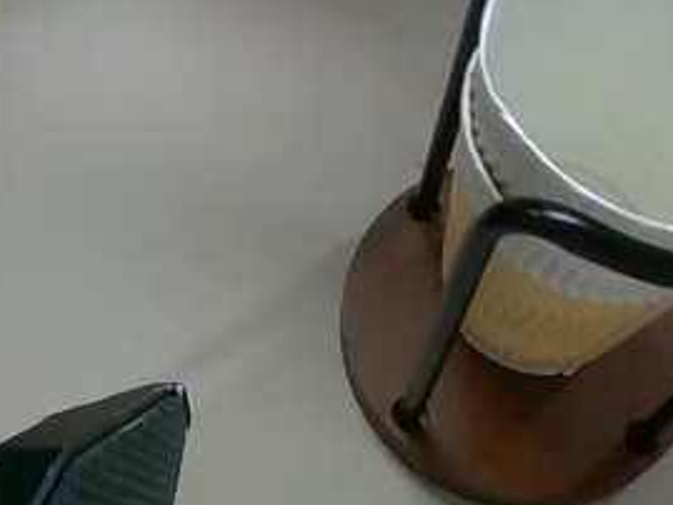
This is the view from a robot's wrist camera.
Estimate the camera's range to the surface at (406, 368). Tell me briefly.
Depth: 26.4 centimetres.
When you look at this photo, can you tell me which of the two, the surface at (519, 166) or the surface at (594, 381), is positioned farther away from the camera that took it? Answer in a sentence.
The surface at (594, 381) is more distant.
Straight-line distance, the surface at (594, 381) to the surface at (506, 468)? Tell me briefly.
3.7 centimetres
